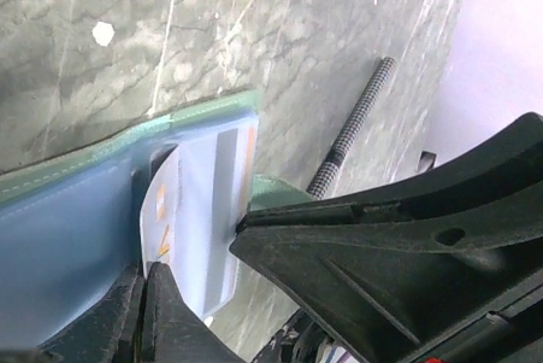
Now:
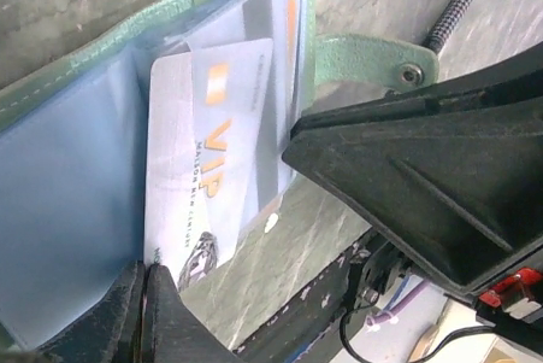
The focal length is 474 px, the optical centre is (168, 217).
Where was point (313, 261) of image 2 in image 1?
[248, 348]
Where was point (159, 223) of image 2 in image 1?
hidden
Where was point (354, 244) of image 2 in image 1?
[284, 326]
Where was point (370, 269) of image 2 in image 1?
[299, 348]
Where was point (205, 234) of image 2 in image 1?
hidden
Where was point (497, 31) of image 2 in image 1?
[390, 132]
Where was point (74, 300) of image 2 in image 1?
out of view
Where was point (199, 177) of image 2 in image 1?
hidden
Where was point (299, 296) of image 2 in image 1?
out of view
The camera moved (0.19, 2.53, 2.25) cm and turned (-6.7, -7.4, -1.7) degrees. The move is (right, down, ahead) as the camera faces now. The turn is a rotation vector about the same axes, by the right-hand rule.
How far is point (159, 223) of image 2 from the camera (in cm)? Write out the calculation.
In image 1: hidden, so can't triangulate
Depth: about 14.6 cm
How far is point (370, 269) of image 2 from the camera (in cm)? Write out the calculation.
In image 1: (299, 348)
Lens distortion: small
Without the rotation = (299, 348) rotated by (6.7, 7.4, 1.7) degrees = (360, 299)
Parallax in y = 299 - 269 = 30 px
Pixels from centre = 299 - 217 = 82 px
Depth = (focal length * move down - pixels from centre * move ahead) / parallax = (474 * 2.53 - 82 * 2.25) / 30 = (1199.22 - 184.5) / 30 = 1014.72 / 30 = 33.8 cm
